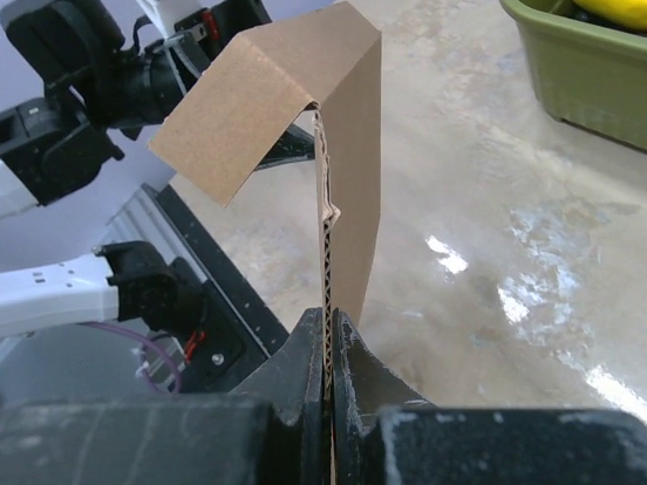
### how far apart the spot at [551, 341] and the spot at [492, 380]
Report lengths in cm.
Somewhere around 6.4cm.

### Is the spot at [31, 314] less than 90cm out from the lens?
Yep

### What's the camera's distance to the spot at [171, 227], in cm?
That's 72.7cm.

